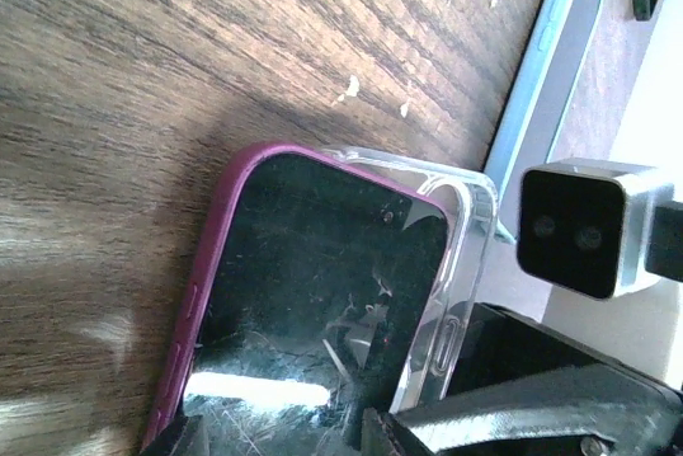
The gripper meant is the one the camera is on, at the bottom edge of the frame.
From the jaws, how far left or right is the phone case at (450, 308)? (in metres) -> 0.060 metres right.
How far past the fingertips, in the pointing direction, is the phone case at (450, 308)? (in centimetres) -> 8.5 centimetres more.
